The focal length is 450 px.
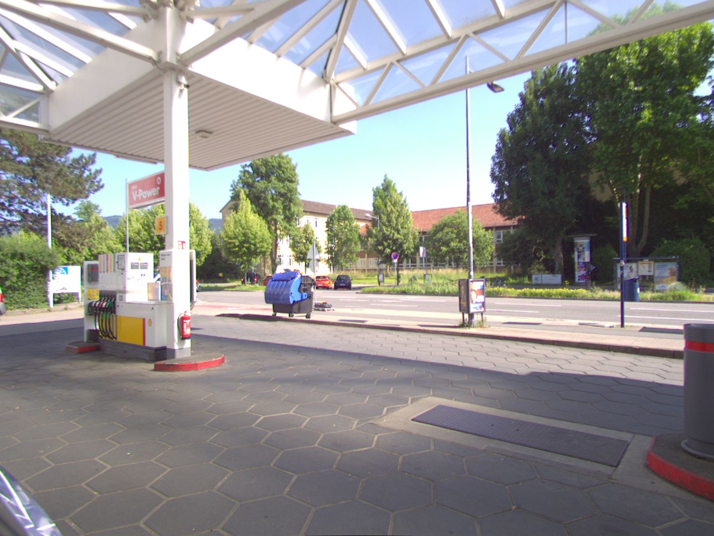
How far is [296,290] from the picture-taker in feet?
45.5

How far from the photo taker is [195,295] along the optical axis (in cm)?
773

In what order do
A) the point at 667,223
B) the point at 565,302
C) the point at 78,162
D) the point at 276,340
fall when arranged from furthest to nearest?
the point at 667,223 > the point at 78,162 > the point at 565,302 > the point at 276,340

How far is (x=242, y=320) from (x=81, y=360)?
21.2 feet

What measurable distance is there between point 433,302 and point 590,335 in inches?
586

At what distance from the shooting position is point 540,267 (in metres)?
43.5

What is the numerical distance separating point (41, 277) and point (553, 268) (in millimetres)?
41396

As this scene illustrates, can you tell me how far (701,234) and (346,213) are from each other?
47576 millimetres

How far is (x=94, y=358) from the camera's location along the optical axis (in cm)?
854

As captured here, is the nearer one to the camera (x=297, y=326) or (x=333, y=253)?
(x=297, y=326)

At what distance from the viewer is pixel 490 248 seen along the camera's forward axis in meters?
57.8

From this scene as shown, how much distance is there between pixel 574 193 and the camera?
1448 inches

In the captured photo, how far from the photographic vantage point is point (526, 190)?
1480 inches

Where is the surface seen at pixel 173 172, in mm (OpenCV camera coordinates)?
(-3092, -1564, 7556)

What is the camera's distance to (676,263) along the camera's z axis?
29332 millimetres

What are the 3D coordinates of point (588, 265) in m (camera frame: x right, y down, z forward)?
(19.72, -0.17, 37.59)

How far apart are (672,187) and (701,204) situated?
2675mm

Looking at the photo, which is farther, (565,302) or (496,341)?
(565,302)

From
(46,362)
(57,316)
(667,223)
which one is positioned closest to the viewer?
(46,362)

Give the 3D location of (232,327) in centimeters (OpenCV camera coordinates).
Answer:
(-365, 168, 1312)

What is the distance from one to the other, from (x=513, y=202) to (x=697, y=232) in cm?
1666

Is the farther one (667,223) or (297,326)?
(667,223)

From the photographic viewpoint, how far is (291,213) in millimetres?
69258
